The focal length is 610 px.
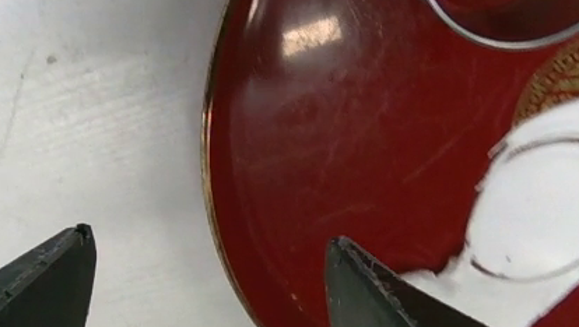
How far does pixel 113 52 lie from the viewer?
0.660ft

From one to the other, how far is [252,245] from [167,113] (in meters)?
0.06

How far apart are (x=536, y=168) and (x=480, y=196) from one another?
0.076ft

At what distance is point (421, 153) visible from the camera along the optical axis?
9.24 inches

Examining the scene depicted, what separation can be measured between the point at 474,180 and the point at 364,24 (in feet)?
0.26

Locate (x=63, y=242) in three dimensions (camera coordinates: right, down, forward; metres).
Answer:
(-0.049, 0.017, 0.127)

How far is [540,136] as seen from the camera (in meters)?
0.24

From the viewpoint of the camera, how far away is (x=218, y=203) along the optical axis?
0.21 m

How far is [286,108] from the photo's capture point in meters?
0.22

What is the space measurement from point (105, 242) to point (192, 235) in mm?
35

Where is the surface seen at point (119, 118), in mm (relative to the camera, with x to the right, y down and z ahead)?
(-61, -16, 212)

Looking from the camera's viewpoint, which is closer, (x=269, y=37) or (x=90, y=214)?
(x=269, y=37)

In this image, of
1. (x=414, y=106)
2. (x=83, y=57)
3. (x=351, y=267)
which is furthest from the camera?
(x=414, y=106)

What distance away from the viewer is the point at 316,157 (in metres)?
0.23

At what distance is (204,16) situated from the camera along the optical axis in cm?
20.1

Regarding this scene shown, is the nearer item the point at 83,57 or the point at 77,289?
the point at 77,289

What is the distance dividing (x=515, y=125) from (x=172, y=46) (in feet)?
0.42

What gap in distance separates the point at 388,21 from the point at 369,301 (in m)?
0.13

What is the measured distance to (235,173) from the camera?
0.23 meters

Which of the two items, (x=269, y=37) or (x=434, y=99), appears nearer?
(x=269, y=37)

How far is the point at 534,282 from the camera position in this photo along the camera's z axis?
272 millimetres

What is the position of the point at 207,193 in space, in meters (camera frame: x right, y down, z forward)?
(-0.029, 0.010, 0.207)

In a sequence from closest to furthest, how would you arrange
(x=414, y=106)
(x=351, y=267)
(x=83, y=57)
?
(x=351, y=267), (x=83, y=57), (x=414, y=106)
